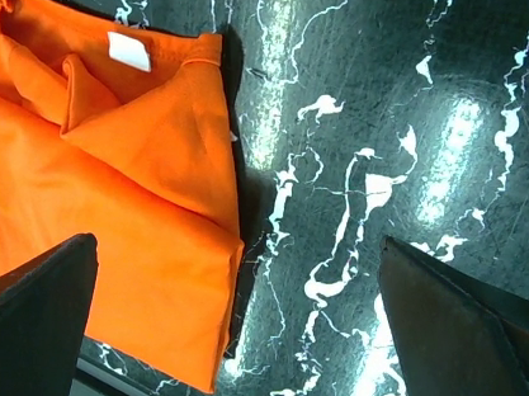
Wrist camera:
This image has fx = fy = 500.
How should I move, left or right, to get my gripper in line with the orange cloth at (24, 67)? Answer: For the orange cloth at (24, 67), it's left.
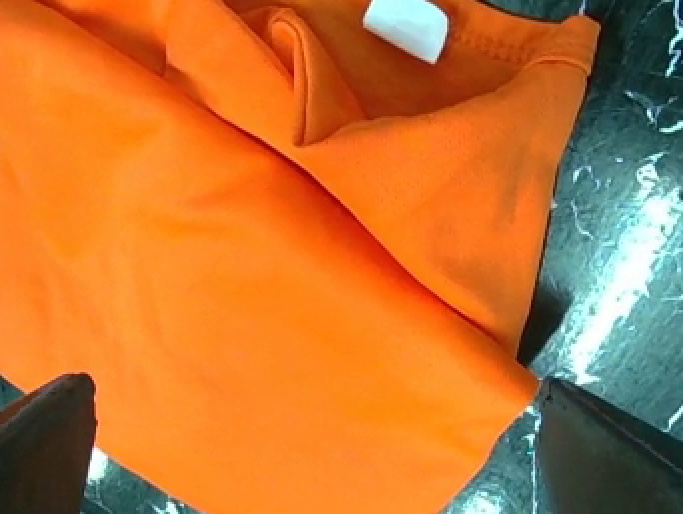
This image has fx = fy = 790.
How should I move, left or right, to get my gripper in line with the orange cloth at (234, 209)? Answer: For the orange cloth at (234, 209), it's left.
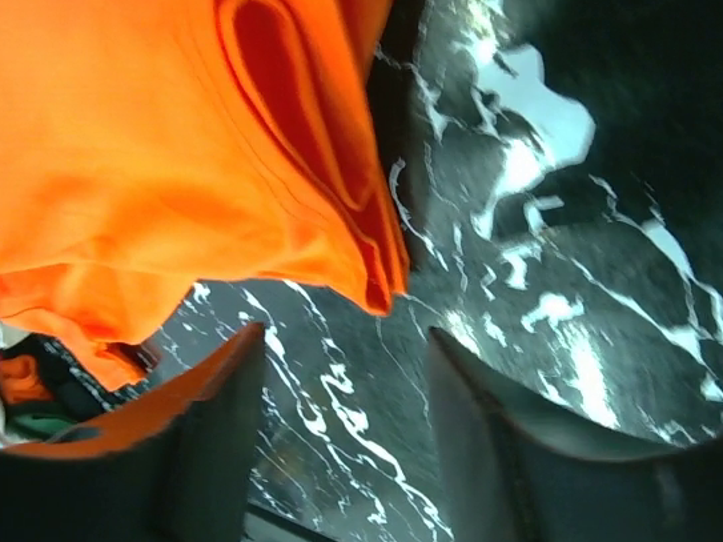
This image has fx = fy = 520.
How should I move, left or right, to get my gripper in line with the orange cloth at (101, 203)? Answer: For the orange cloth at (101, 203), it's left.
